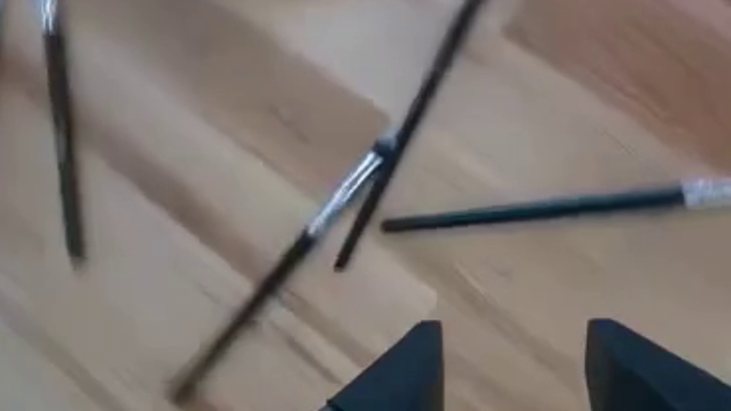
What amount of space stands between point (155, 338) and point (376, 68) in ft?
0.505

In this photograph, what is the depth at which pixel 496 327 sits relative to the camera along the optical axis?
0.732 ft

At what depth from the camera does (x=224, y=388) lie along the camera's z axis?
27.9 centimetres

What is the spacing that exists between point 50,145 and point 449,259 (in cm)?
19.2

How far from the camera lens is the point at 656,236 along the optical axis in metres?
0.196

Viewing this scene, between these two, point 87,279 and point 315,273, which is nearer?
point 315,273

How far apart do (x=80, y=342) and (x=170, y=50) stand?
141 millimetres

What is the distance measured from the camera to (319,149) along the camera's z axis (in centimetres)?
24.9

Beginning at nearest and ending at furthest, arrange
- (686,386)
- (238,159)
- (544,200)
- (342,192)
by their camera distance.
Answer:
(686,386) < (544,200) < (342,192) < (238,159)

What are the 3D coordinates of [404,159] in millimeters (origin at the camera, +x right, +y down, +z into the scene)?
(15, -17, 234)

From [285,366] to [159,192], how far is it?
3.57 inches

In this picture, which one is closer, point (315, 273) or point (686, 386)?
point (686, 386)

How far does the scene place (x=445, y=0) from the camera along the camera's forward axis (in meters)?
0.222

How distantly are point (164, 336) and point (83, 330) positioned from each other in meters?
0.046

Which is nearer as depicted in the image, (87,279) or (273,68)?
(273,68)

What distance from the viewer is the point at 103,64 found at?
292mm

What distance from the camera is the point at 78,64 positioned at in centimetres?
29.8

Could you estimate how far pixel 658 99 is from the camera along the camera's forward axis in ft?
0.635

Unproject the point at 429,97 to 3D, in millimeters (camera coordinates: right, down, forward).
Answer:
(23, -38, 227)

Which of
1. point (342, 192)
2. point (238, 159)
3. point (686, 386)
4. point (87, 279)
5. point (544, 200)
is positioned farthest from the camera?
point (87, 279)

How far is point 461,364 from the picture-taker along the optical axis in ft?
0.755

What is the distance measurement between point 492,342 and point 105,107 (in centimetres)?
19.2

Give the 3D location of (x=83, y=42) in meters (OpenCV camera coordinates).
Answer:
(-0.117, -0.069, 0.296)
